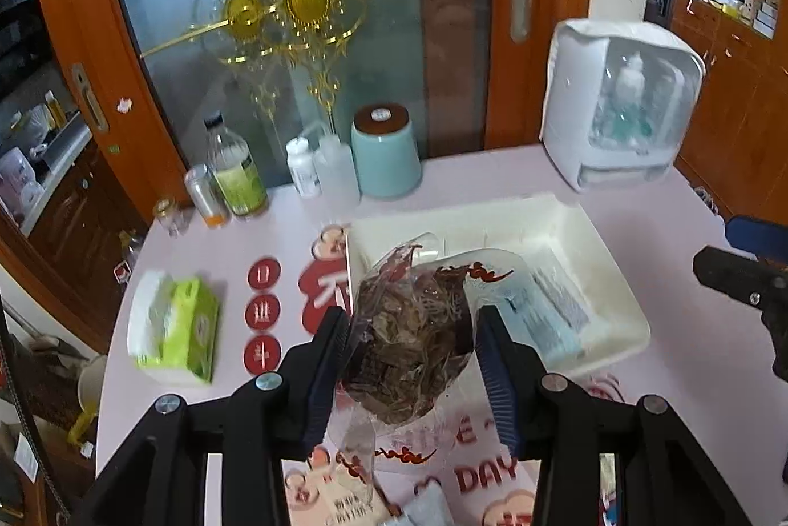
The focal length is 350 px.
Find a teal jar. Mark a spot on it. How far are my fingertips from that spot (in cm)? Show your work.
Where the fingertips would meet: pixel (405, 318), depth ≈ 13.1 cm
Teal jar: pixel (387, 163), depth ≈ 54.6 cm
Ahead = object depth − fingertip depth = 54.6 − 13.1 = 41.5 cm
Right of the fingertips ≈ -2.9 cm
Down from the fingertips ≈ -13.4 cm
Distance = √(ahead² + right² + down²) = √(41.5² + (-2.9)² + (-13.4)²) = 43.7 cm
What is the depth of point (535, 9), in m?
0.497
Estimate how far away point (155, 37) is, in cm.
40.4
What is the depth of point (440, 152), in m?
0.724
